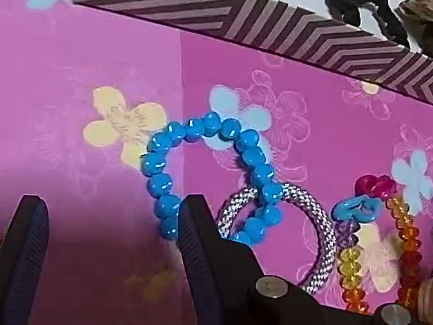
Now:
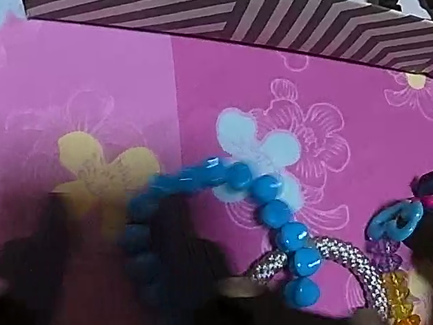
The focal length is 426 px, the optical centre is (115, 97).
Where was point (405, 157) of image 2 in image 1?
[355, 142]
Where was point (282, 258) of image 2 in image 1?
[254, 191]
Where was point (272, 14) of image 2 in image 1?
[257, 20]
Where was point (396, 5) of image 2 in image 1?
[356, 25]
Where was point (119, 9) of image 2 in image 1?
[145, 3]
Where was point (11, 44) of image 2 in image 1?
[60, 20]
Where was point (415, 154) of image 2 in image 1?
[364, 141]
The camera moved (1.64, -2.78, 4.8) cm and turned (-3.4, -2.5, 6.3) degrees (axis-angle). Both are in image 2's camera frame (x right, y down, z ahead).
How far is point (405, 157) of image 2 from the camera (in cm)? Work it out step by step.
Match in image 1: (355, 142)
Lens distortion: too large to triangulate
Depth: about 14.5 cm
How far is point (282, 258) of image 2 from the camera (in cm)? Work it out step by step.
Match in image 1: (254, 191)
Lens distortion: too large to triangulate
Depth: about 11.9 cm
